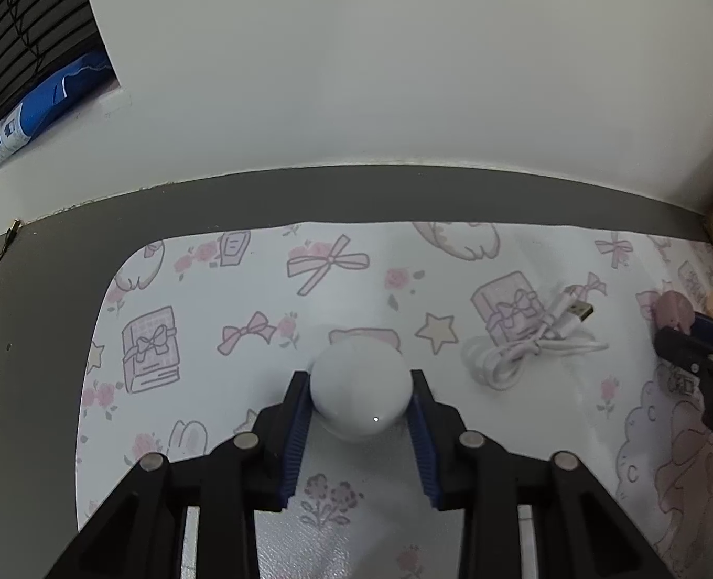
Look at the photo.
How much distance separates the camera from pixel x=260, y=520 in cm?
Pixel x=260, y=520 sits about 9.9 cm away.
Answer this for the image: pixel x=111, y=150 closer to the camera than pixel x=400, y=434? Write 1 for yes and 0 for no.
0
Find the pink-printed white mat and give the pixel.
x=194, y=285
